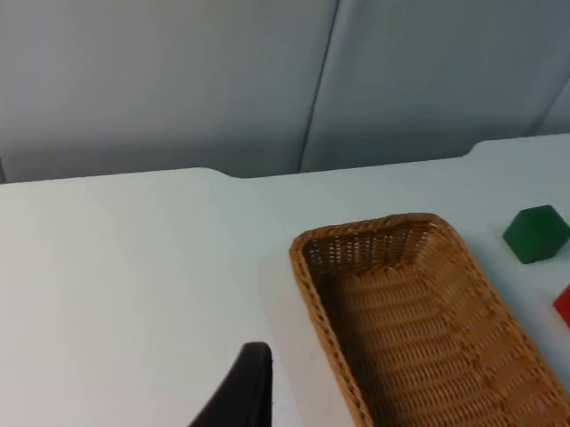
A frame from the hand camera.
(1) dist the point at x=100, y=331 to the point at x=52, y=103?
A. 0.295 m
B. 0.145 m
Solution: A. 0.295 m
(2) Work out how far the point at x=59, y=66 is from the camera's viewpoint.
A. 0.624 m
B. 0.294 m
Solution: A. 0.624 m
(3) Not the pixel distance, the real one: how far is the point at x=59, y=66 from the point at x=332, y=296?
A. 0.136 m
B. 0.234 m
C. 0.403 m
D. 0.079 m
Solution: C. 0.403 m
(4) quick q: the point at x=218, y=68 under 0.88 m from the cam?
A. No
B. Yes
Solution: B. Yes
